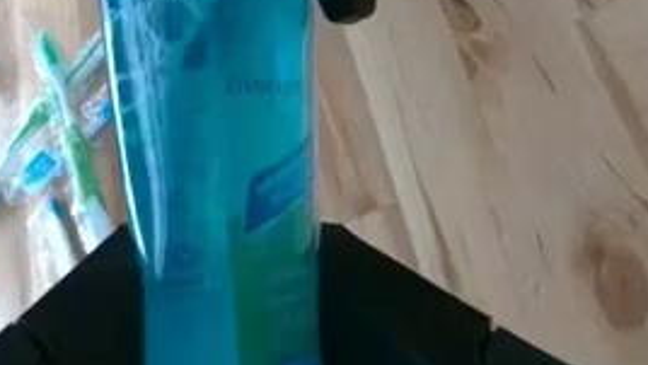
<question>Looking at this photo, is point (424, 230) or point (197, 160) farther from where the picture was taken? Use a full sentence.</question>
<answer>Out of point (424, 230) and point (197, 160), the one further from the camera is point (424, 230).</answer>
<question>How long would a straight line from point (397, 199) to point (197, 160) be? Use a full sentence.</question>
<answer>The actual distance between point (397, 199) and point (197, 160) is close to 26.0 centimetres.</answer>
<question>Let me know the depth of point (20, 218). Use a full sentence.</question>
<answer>The distance between the camera and point (20, 218) comes out to 45.2 centimetres.</answer>
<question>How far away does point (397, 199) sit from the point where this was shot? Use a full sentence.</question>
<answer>In this image, the depth of point (397, 199) is roughly 34.1 centimetres.</answer>
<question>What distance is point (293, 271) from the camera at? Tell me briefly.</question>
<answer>Point (293, 271) is at a depth of 8.8 centimetres.</answer>
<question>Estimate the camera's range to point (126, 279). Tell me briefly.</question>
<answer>Point (126, 279) sits 8.5 centimetres from the camera.</answer>
